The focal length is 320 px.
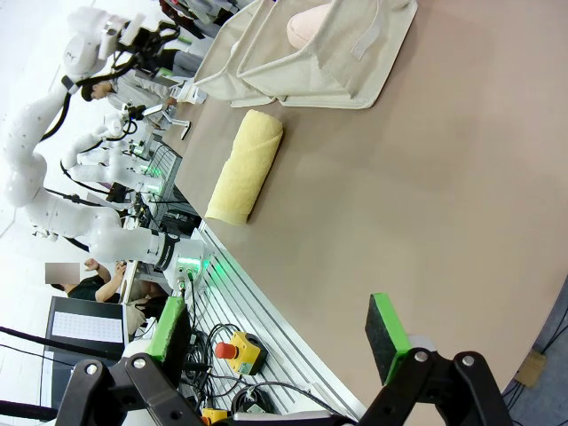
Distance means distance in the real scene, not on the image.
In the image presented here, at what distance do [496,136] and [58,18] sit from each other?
5629 mm

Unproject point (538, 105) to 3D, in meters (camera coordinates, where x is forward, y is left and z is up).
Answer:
(0.231, -0.249, 0.112)

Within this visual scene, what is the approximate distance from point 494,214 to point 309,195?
0.282 meters

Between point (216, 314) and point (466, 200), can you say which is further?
point (216, 314)

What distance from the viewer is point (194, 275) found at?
1.043m

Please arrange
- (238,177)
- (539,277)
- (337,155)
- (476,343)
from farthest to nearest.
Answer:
(238,177) > (337,155) > (476,343) > (539,277)

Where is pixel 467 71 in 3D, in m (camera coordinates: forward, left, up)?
(0.307, -0.214, 0.173)

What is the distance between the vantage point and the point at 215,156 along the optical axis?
2.854ft

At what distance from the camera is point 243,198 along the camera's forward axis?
1.899 feet

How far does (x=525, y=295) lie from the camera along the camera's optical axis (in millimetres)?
210

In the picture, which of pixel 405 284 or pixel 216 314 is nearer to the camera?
pixel 405 284

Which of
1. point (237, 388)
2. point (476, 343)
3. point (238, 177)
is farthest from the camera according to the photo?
point (237, 388)

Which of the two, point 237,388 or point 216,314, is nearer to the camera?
point 237,388

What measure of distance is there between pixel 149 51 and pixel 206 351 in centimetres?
83.5

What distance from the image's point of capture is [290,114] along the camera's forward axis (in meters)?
0.600

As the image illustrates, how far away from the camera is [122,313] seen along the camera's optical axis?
1242 millimetres

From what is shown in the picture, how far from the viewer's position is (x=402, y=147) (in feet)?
1.197

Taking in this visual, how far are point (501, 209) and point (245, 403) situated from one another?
649mm

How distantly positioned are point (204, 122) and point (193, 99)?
1.094 m

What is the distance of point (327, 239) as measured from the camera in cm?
42.9

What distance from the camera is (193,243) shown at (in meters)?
1.073

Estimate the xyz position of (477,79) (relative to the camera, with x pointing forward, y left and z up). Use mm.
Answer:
(294, -218, 158)

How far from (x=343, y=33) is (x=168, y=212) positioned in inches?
81.20
